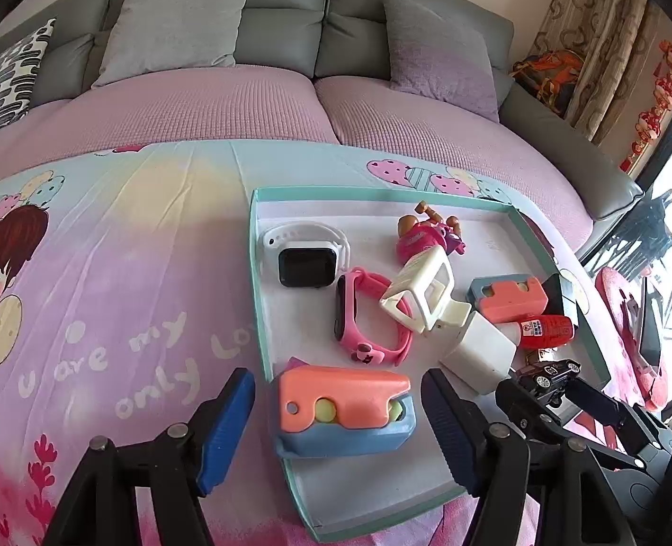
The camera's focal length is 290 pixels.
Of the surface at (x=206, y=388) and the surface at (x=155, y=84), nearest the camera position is the surface at (x=206, y=388).
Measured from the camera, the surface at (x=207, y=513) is 10 centimeters away.
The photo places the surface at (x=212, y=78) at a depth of 48 centimeters.
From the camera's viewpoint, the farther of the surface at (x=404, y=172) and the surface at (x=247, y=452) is the surface at (x=404, y=172).
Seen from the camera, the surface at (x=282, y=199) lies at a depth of 22 centimeters.
